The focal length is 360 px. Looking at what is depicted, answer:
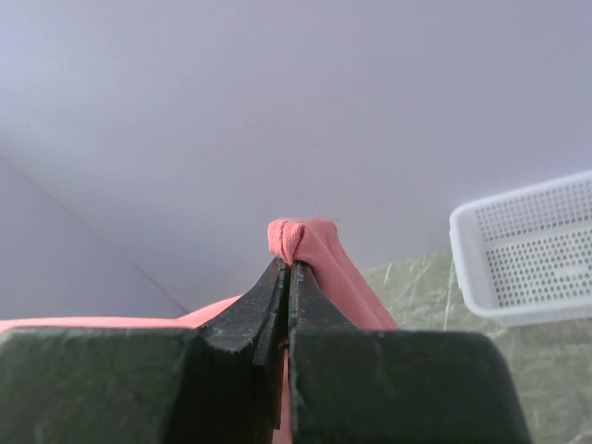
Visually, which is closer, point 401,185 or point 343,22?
point 343,22

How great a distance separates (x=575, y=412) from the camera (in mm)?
505

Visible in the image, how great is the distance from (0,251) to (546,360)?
105.4 centimetres

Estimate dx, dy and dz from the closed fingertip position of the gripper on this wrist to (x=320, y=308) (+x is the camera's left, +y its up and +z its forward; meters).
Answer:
(-0.010, -0.003, -0.059)

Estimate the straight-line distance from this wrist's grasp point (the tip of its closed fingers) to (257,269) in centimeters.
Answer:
82.2

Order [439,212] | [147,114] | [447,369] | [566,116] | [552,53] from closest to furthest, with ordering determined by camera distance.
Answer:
[447,369], [552,53], [566,116], [147,114], [439,212]

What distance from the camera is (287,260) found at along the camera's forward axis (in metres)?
0.137

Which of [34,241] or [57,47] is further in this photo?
[34,241]

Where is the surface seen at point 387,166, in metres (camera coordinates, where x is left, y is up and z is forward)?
(-0.158, 0.101, 0.688)

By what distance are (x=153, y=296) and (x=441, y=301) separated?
2.623 feet

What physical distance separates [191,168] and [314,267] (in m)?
0.672

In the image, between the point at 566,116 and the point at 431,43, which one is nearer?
the point at 431,43

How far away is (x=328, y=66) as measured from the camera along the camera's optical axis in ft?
1.884

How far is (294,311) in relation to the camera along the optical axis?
88mm

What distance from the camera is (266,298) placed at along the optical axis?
0.097 metres

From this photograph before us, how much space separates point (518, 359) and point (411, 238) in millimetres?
309

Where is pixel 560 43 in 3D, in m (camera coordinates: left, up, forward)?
(-0.366, 0.251, 0.513)

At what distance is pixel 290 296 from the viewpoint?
101 millimetres

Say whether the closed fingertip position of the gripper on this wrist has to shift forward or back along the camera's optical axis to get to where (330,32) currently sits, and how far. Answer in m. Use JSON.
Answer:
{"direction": "forward", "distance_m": 0.391}

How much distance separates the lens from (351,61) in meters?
0.565

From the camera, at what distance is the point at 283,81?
60.2 centimetres

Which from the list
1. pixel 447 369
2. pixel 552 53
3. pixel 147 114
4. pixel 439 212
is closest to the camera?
pixel 447 369

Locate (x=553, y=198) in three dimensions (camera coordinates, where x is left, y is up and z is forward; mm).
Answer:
(-466, 41, 671)

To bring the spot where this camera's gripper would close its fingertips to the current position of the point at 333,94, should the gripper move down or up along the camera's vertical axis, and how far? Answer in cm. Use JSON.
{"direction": "up", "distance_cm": 22.7}

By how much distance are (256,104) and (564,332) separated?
2.085 feet

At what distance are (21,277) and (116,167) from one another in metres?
0.314

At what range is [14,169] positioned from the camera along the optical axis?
83.0 centimetres
